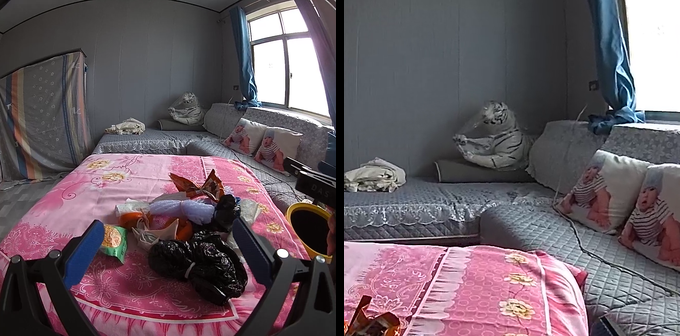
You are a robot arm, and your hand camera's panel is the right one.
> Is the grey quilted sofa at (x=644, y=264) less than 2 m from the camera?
Yep.
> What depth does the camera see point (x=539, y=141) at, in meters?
2.459
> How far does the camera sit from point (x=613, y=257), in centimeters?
100.1
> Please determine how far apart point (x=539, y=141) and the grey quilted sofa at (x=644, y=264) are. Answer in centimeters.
160.0
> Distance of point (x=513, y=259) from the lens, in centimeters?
57.4
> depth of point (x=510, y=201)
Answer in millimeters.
1676
